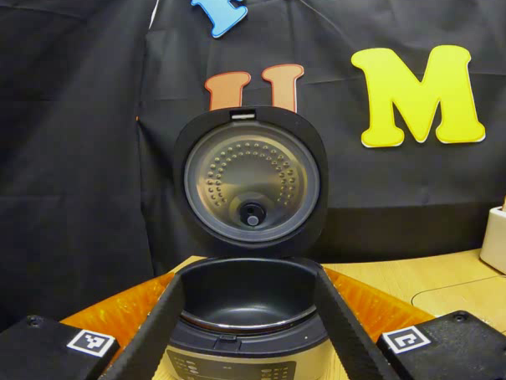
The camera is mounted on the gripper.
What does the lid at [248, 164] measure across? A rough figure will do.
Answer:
About 21 cm.
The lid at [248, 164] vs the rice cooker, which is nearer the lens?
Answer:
The rice cooker.
